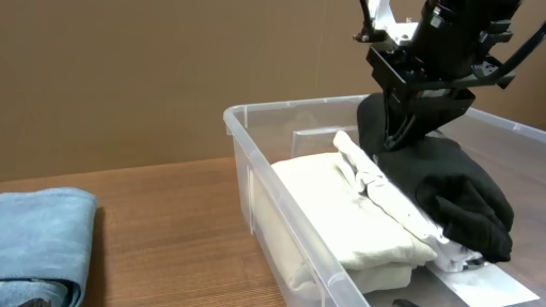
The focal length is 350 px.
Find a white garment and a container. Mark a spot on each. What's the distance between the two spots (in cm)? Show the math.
White garment: at (367, 180), depth ≈ 35.8 cm
Container: at (283, 129), depth ≈ 44.6 cm
Difference across the image ≈ 9.8 cm
Depth difference = 44.6 − 35.8 = 8.8 cm
Total distance = √(difference across the image² + depth difference²) = √(9.8² + 8.8²) = 13.2 cm
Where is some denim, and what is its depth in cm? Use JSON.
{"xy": [5, 256], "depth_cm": 33.1}
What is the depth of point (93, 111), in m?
0.558
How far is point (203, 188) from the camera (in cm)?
53.3
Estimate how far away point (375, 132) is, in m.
0.389
